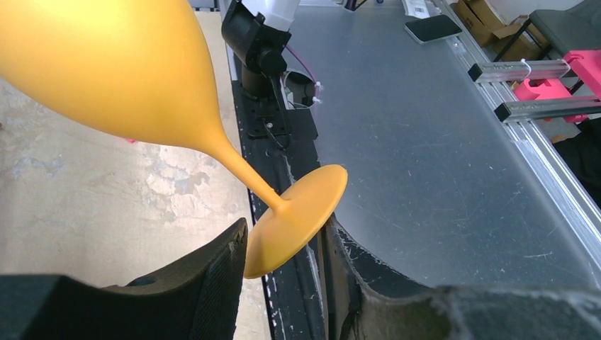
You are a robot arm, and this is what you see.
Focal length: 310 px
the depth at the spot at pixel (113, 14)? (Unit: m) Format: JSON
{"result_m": 0.100}

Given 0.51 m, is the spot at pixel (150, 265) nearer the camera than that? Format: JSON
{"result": true}

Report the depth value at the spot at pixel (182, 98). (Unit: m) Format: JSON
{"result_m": 0.120}

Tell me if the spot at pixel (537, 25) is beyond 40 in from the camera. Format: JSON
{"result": true}

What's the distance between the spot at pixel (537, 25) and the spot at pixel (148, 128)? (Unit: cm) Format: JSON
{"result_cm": 230.1}

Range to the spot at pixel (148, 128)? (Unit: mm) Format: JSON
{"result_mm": 124}

